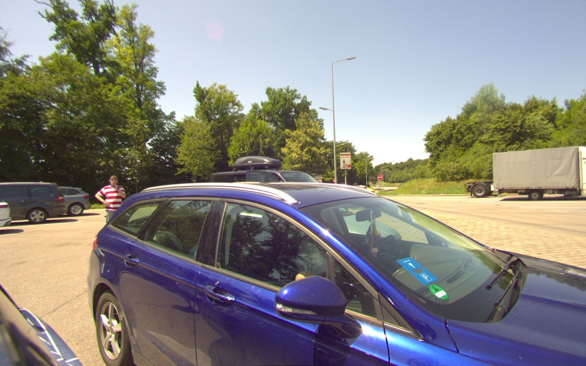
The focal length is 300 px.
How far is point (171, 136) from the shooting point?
133 ft

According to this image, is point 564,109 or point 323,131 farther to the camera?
point 564,109

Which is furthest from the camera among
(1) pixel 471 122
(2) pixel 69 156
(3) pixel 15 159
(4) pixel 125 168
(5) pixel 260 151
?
(1) pixel 471 122

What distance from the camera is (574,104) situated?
3654cm

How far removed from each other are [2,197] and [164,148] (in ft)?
85.5

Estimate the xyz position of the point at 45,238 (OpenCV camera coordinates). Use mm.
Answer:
(-7131, 1627, 8941)

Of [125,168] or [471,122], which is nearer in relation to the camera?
[125,168]

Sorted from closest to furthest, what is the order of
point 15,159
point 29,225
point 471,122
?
point 29,225 → point 15,159 → point 471,122

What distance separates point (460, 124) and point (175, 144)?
4194 cm

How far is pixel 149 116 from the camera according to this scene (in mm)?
36322

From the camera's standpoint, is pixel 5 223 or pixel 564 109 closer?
pixel 5 223

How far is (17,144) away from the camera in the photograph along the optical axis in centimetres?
2100

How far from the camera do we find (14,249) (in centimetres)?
738

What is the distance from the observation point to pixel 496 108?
41922mm

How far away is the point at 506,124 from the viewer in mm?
35954

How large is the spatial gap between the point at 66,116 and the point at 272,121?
160ft

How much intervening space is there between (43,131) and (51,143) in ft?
8.32

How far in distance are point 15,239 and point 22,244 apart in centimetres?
137

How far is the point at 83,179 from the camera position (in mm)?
26768

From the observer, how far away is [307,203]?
2488 millimetres

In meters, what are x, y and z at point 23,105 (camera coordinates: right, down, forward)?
(-19.10, -5.37, 22.00)

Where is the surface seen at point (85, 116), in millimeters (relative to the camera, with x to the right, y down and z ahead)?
(-16688, -5189, 25018)

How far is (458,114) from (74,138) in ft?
170
